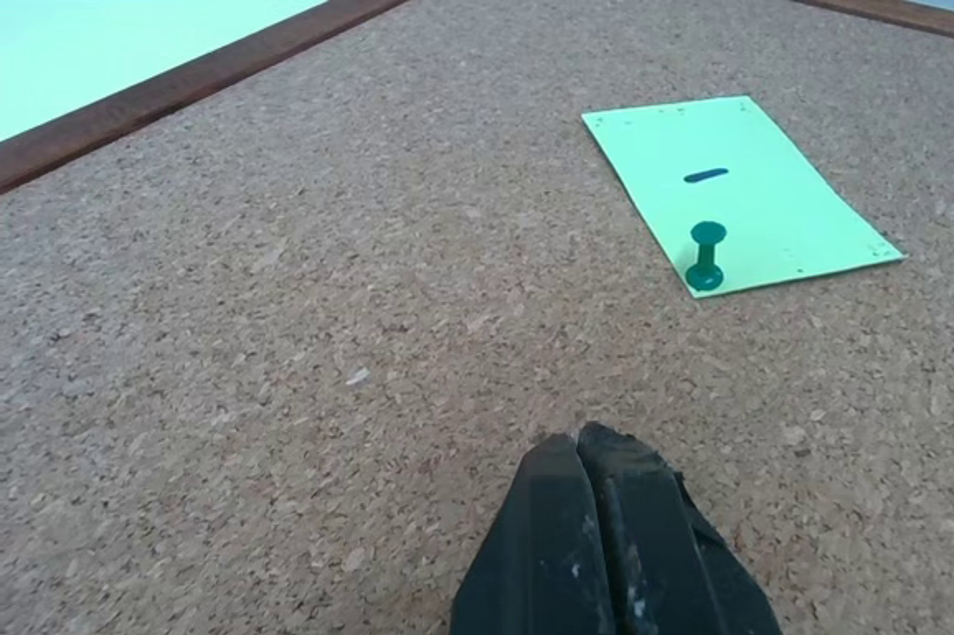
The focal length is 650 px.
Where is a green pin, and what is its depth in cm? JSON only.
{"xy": [702, 276], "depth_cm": 13.6}
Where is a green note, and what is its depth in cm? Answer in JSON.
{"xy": [710, 160], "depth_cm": 16.7}
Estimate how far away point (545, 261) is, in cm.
14.1
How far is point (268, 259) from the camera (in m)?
0.139
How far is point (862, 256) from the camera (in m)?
0.144
